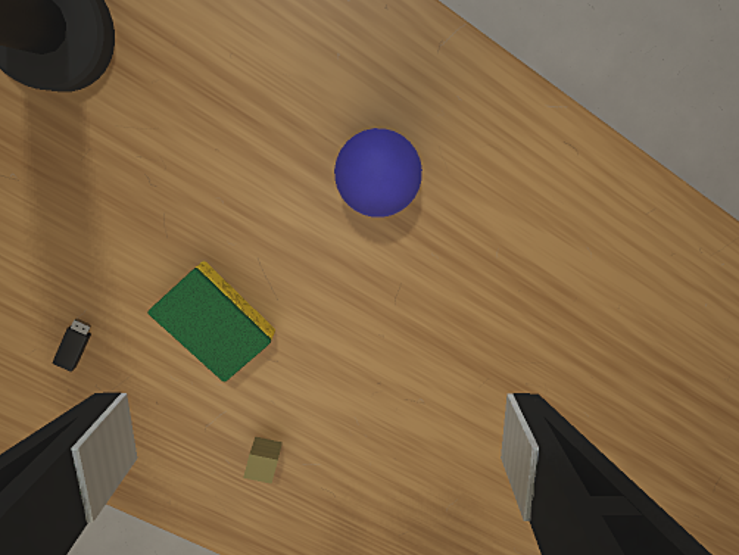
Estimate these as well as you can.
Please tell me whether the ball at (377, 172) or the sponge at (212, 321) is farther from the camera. sponge
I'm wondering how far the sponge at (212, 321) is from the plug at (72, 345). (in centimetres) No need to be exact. 13
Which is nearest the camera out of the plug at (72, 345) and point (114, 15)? point (114, 15)
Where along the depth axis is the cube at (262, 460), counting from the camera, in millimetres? 453
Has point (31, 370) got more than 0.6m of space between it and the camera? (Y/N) N
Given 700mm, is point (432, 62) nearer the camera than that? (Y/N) Y
